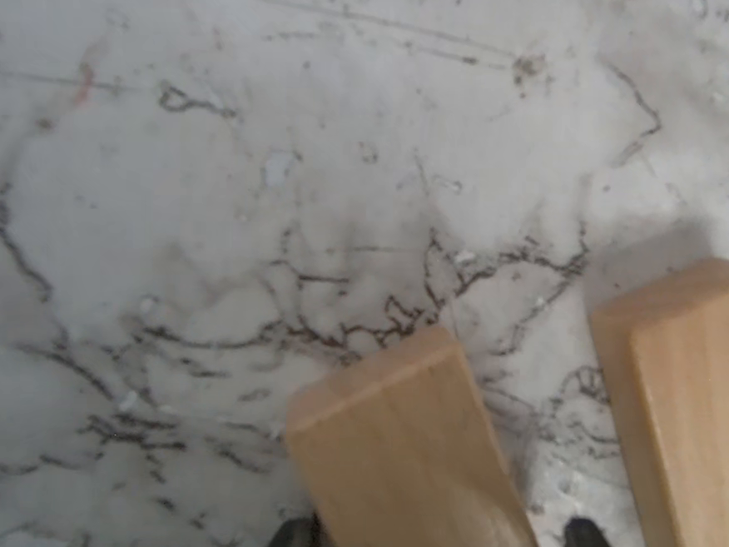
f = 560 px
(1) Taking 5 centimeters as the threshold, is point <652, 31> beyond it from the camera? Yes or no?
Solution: Yes
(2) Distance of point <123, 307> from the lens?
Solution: 9.3 centimeters
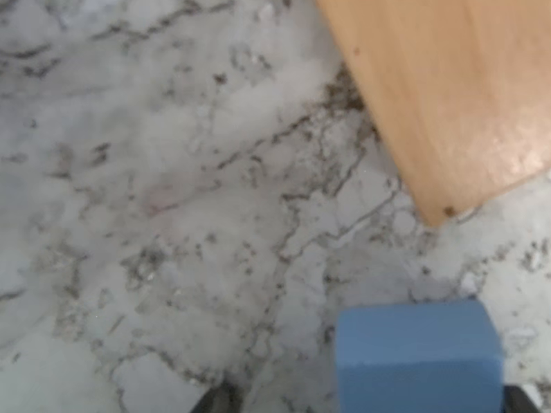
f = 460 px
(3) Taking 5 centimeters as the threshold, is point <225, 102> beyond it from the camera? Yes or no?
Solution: Yes
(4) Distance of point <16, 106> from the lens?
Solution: 8.5 centimeters
